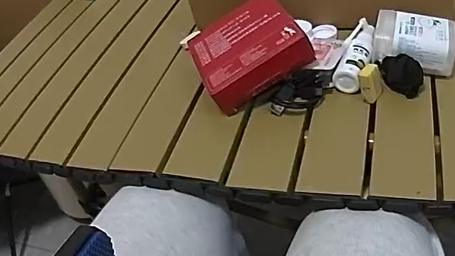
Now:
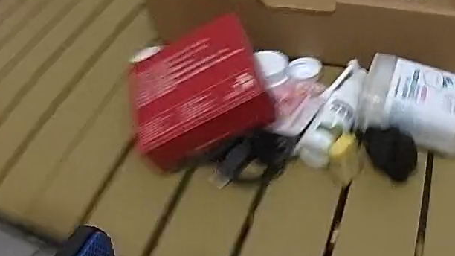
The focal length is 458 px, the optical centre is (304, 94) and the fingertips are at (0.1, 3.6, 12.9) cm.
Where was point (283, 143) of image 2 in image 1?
[321, 78]
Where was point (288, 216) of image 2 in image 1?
[333, 129]
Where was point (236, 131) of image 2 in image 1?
[284, 71]
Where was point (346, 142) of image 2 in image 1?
[370, 69]
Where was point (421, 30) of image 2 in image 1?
out of view
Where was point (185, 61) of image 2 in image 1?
[234, 29]
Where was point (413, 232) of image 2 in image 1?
[430, 130]
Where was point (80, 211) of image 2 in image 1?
[161, 155]
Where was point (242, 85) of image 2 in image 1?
[288, 32]
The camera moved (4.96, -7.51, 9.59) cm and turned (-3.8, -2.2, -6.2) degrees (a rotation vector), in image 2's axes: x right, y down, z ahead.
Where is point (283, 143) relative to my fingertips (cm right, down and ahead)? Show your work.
Same point in image 1: (321, 78)
Lens distortion: small
Without the rotation = (321, 78) rotated by (3.8, 2.2, 6.2) degrees = (342, 50)
Disparity in y = 50 − 143 = -93 px
Pixels from centre = 50 − 94 = -44 px
Depth = (focal length × move down − pixels from centre × move ahead) ÷ disparity = (458 × (-7.51) − (-44) × 9.59) ÷ (-93) = (-3439.58 − (-421.96)) ÷ (-93) = -3017.62 ÷ (-93) = 32.4 cm
Right of the camera = (x − centre x) × depth ÷ focal length = (283 − 304) × 32.4 ÷ 458 = -1.5 cm
Down from the camera = (y − centre y) × depth ÷ focal length = (143 − 94) × 32.4 ÷ 458 = 3.5 cm
From the fingertips = (right, down, depth) − fingertips = (-1.5, 3.5, 32.4) − (0.1, 3.6, 12.9) = (-1.6, -0.1, 19.5) cm
Between the fingers? no
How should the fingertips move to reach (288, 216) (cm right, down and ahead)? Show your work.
Same point in image 1: (333, 129)
Lens distortion: small
Without the rotation = (333, 129) rotated by (3.8, 2.2, 6.2) degrees = (348, 103)
Disparity in y = 103 − 216 = -113 px
Pixels from centre = 103 − 94 = 9 px
Depth = (focal length × move down − pixels from centre × move ahead) ÷ disparity = (458 × (-7.51) − 9 × 9.59) ÷ (-113) = (-3439.58 − 86.31) ÷ (-113) = -3525.89 ÷ (-113) = 31.2 cm
Right of the camera ≈ -1.1 cm
Down from the camera ≈ 8.5 cm
From the fingertips = (right, down, depth) − fingertips = (-1.1, 8.5, 31.2) − (0.1, 3.6, 12.9) = (-1.2, 4.9, 18.3) cm
Between the fingers? no
